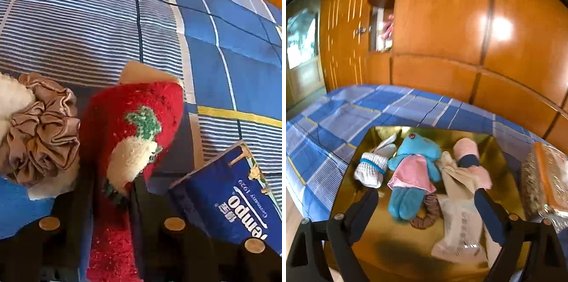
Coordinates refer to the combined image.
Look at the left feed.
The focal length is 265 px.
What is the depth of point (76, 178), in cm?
10.3
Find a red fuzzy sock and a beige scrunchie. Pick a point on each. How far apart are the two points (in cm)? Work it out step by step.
Red fuzzy sock: pixel (128, 142), depth: about 10.5 cm
Beige scrunchie: pixel (42, 137), depth: about 9.9 cm
Difference across the image: about 3.3 cm
Depth difference = 10.5 - 9.9 = 0.6 cm
Distance = sqrt(difference across the image^2 + depth difference^2) = sqrt(3.3^2 + 0.6^2) = 3.4 cm
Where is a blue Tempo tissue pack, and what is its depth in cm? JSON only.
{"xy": [236, 198], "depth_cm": 11.6}
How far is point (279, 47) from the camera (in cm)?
26.2
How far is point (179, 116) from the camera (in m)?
0.121
